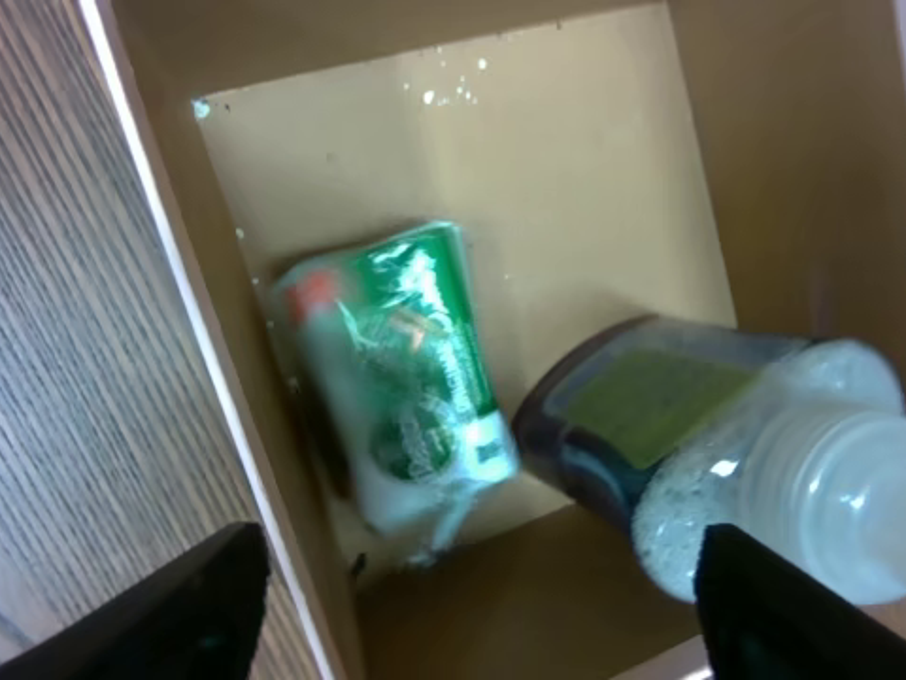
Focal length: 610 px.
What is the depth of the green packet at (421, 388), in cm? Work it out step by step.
Real size ≈ 5.4 cm
Edge pixels: (327, 413), (486, 372)
Size in the image = sqrt((486 - 327)^2 + (413 - 372)^2) = 164 px
Distance = focal length * real size / size in the image = 610 * 5.4 / 164 = 20.1 cm
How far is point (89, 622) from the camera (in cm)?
6.4
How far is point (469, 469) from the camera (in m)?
0.204
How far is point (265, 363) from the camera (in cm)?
17.3
